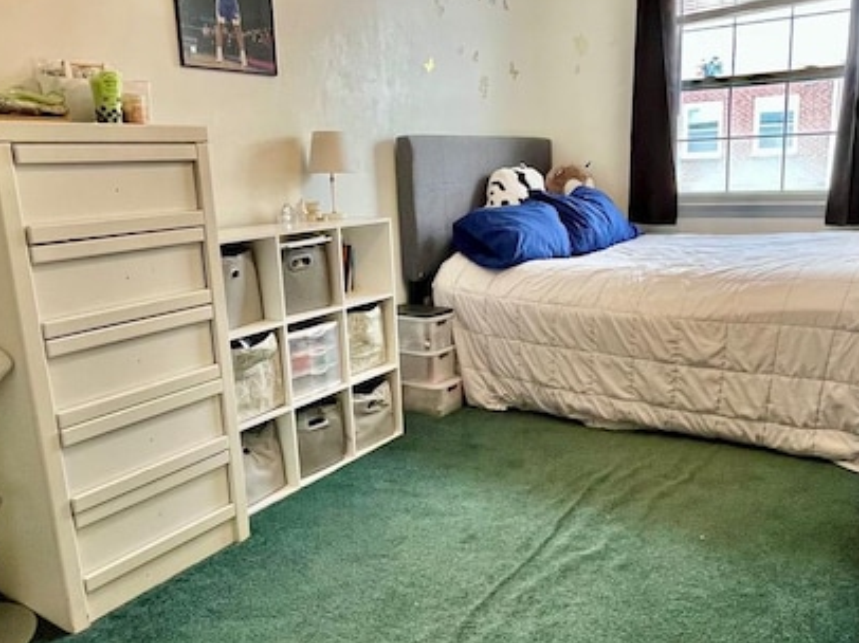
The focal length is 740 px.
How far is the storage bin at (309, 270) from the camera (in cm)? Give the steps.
Edges: (306, 238), (311, 311)
Actual span ≈ 27.6 cm
Span in pixels = √((311 - 306)² + (311 - 238)²) = 73 px
Depth = focal length × actual span / span in pixels = 740 × 27.6 / 73 = 279.8 cm
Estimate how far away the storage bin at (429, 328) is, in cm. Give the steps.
Edges: (397, 331), (453, 331)
Actual span ≈ 25.5 cm
Span in pixels = 453 - 397 = 56 px
Depth = focal length × actual span / span in pixels = 740 × 25.5 / 56 = 337.0 cm
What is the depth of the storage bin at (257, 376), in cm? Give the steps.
Edges: (253, 337), (261, 414)
Actual span ≈ 26.9 cm
Span in pixels = √((261 - 253)² + (414 - 337)²) = 77 px
Depth = focal length × actual span / span in pixels = 740 × 26.9 / 77 = 258.5 cm
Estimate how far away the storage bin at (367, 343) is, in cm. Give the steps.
Edges: (364, 309), (369, 369)
Actual span ≈ 25.6 cm
Span in pixels = √((369 - 364)² + (369 - 309)²) = 60 px
Depth = focal length × actual span / span in pixels = 740 × 25.6 / 60 = 315.7 cm
